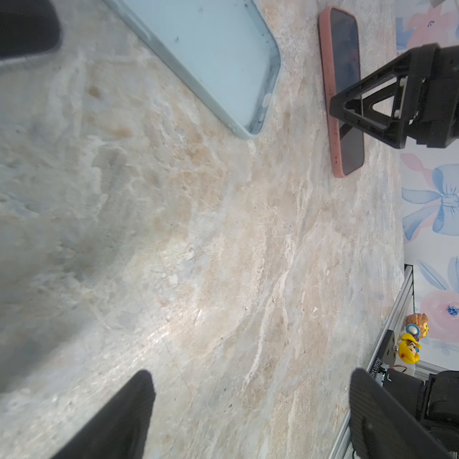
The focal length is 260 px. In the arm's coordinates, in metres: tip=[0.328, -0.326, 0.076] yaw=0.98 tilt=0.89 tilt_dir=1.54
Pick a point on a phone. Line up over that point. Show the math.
Phone: at (338, 23)
Spot straight below the gripper: (161, 333)
Gap right in the image ~ 0.175 m
Gap up in the image ~ 0.236 m
Image right, in the arm's axes = (cos(yaw), sin(yaw)) = (cos(0.98), sin(0.98)) = (0.557, 0.830)
Image up, in the arm's axes = (-sin(yaw), cos(yaw)) = (-0.830, 0.557)
Move = gap right * image right + gap up * image up = 0.175 * (0.557, 0.830) + 0.236 * (-0.830, 0.557) = (-0.098, 0.277) m
Target = tip + move = (0.328, -0.326) + (-0.098, 0.277) = (0.230, -0.049) m
Length of the move = sqrt((-0.098)**2 + 0.277**2) = 0.294 m
Lined up already (within 0.02 m)? 0.294 >= 0.02, so no
